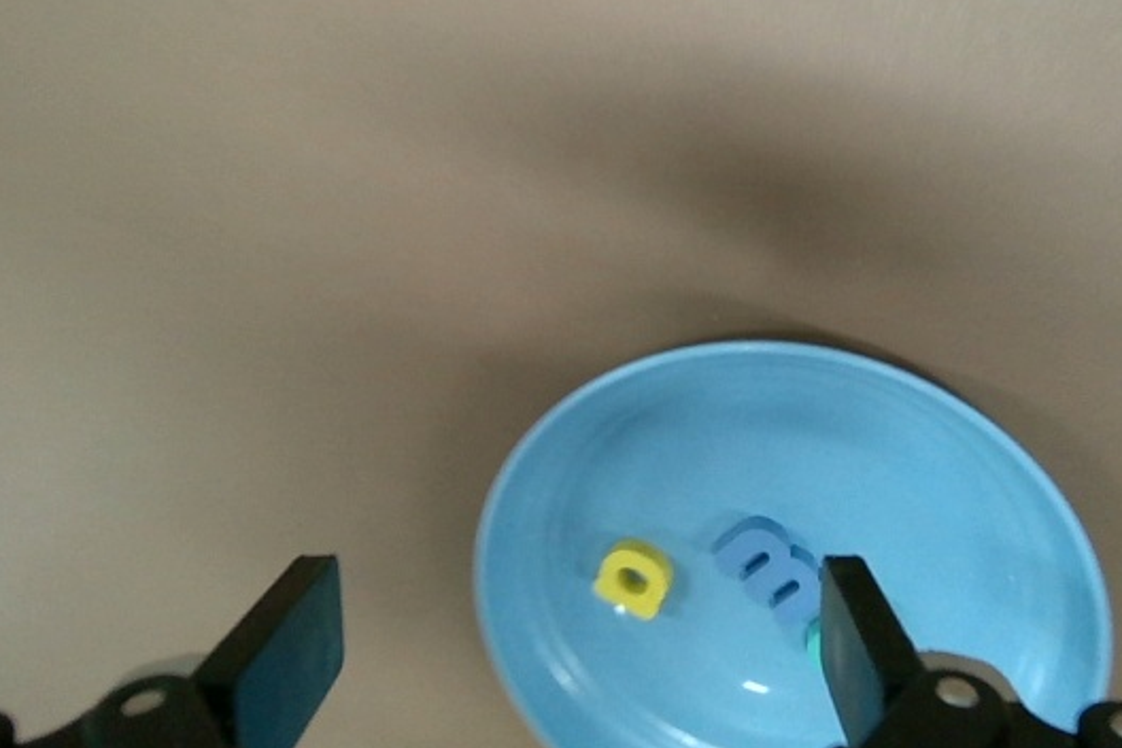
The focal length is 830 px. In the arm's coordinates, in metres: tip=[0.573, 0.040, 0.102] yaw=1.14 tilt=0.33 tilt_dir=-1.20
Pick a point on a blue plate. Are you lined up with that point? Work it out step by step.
Blue plate: pixel (687, 443)
Going straight down, the gripper lands at: (672, 372)
Gap right in the image ≈ 0.003 m
Gap up in the image ≈ -0.030 m
Image right, in the arm's axes = (cos(yaw), sin(yaw)) = (cos(1.14), sin(1.14)) = (0.418, 0.909)
Image up, in the arm's axes = (-sin(yaw), cos(yaw)) = (-0.909, 0.418)
Move = gap right × image right + gap up × image up = 0.003 × (0.418, 0.909) + (-0.030) × (-0.909, 0.418) = (0.029, -0.010) m
Target = tip + move = (0.573, 0.040) + (0.029, -0.010) = (0.602, 0.030) m
Length of the move = √(0.029² + (-0.010)²) = 0.031 m
Lined up (within 0.02 m)? 0.031 ≥ 0.02, so no
